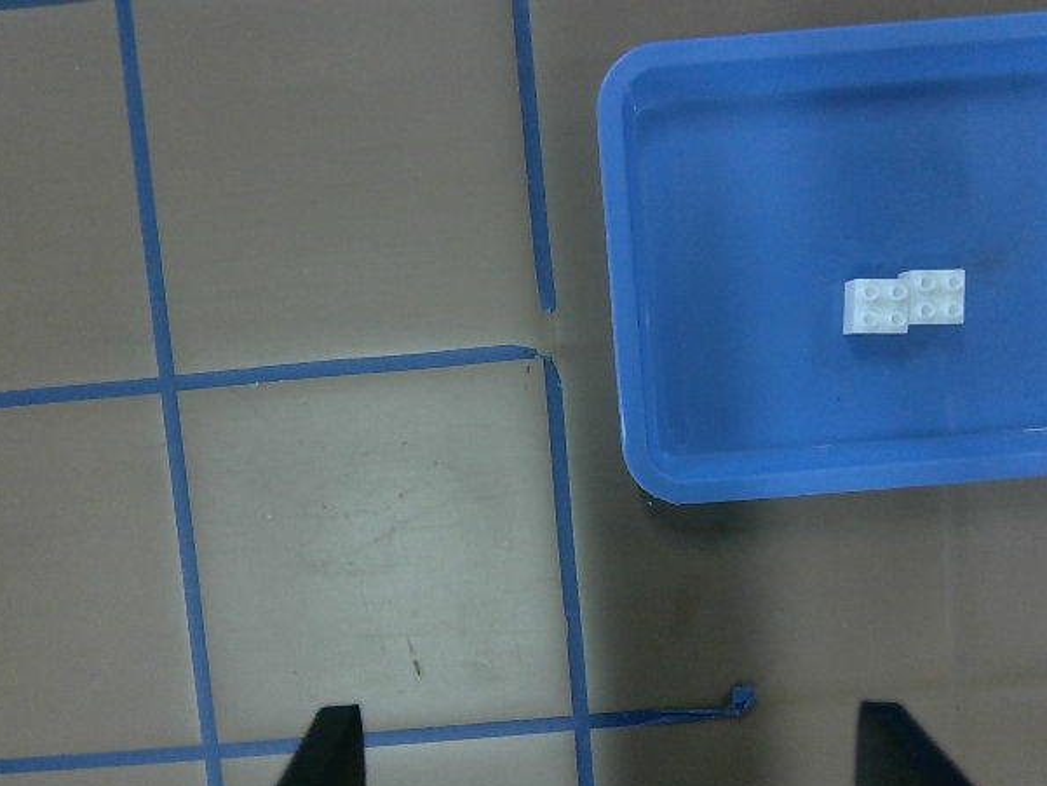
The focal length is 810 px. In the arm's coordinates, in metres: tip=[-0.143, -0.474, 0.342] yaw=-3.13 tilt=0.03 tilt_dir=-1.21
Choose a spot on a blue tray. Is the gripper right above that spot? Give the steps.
Blue tray: pixel (781, 166)
Spot straight below the gripper: (578, 471)
Error right in the image: about 0.126 m
Error up in the image: about 0.187 m
Image right, in the arm's axes = (cos(yaw), sin(yaw)) = (cos(-3.13), sin(-3.13)) = (-1.000, -0.012)
Image up, in the arm's axes = (-sin(yaw), cos(yaw)) = (0.012, -1.000)
Move = error right * image right + error up * image up = 0.126 * (-1.000, -0.012) + 0.187 * (0.012, -1.000) = (-0.124, -0.189) m
New position = tip + move = (-0.143, -0.474) + (-0.124, -0.189) = (-0.267, -0.663) m
Length of the move = sqrt((-0.124)^2 + (-0.189)^2) = 0.226 m
Lined up (within 0.02 m)? 0.226 >= 0.02, so no
